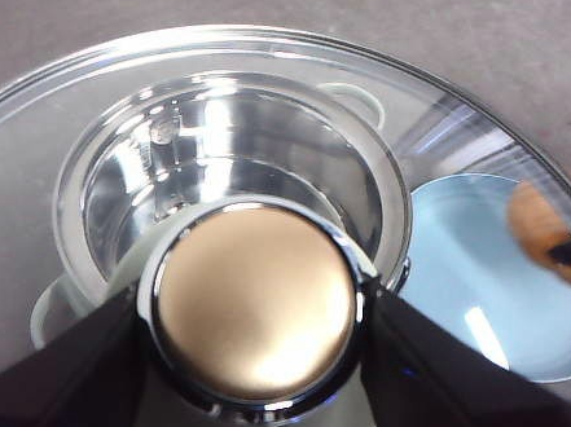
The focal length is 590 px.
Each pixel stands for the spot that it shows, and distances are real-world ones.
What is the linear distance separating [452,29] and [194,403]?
0.737 meters

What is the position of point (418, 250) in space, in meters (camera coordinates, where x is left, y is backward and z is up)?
(-0.120, -0.544, -0.033)

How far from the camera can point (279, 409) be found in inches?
3.93

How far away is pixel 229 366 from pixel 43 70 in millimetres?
136

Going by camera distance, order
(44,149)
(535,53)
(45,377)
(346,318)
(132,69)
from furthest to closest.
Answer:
(535,53) > (44,149) > (132,69) > (346,318) > (45,377)

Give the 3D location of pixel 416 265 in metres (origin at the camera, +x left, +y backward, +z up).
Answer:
(-0.116, -0.534, -0.046)

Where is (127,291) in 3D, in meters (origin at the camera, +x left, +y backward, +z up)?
(0.032, -0.120, -0.016)

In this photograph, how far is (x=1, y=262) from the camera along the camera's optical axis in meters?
0.506

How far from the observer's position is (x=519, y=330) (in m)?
0.508

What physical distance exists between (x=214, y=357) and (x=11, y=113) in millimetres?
139

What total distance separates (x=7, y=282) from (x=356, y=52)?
40.1 cm

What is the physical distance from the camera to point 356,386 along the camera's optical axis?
12.1cm

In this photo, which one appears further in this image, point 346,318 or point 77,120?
point 77,120

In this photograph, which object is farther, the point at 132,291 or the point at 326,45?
the point at 326,45

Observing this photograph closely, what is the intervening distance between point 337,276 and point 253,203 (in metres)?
0.021

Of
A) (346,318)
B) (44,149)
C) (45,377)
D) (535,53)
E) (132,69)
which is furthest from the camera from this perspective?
(535,53)

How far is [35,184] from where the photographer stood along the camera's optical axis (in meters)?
0.555

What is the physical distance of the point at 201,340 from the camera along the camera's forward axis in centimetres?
10.2

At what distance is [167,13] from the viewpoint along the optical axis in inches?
28.52

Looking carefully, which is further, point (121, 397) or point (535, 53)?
point (535, 53)

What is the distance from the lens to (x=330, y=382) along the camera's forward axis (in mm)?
104

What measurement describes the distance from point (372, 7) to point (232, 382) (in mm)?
741

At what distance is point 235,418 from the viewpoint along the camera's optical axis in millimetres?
100
